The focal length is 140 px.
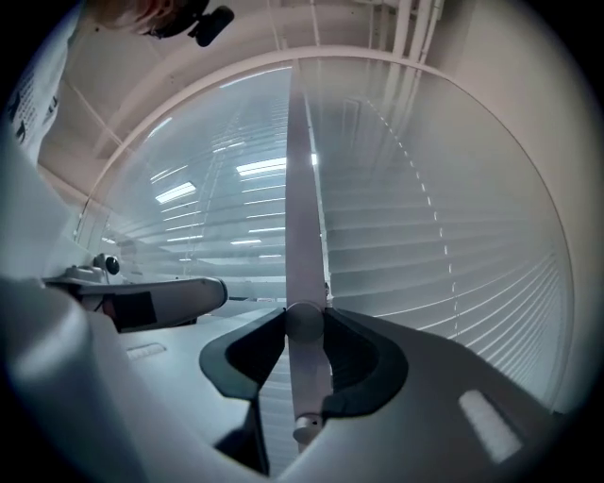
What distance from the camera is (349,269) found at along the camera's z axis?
15.2 cm

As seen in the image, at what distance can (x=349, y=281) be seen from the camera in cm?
14.9

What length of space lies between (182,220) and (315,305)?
27.5 cm

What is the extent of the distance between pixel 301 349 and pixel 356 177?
0.213 meters

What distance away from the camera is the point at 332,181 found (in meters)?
0.189

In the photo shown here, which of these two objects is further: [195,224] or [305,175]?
[195,224]

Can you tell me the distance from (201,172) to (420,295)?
429 millimetres

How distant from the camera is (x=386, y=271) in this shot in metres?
0.146

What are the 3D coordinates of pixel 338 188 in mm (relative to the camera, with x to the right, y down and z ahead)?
(48, -71, 185)

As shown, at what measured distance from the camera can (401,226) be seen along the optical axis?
0.160 metres

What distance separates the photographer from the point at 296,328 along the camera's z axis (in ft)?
0.318

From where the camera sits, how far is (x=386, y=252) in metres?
0.152

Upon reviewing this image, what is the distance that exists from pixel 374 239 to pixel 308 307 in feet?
0.367

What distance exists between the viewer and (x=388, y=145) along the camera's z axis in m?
0.207

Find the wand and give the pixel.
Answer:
(322, 233)

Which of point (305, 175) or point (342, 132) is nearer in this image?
point (305, 175)

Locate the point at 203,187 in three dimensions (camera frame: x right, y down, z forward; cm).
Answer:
(-19.4, -10.2, 23.3)
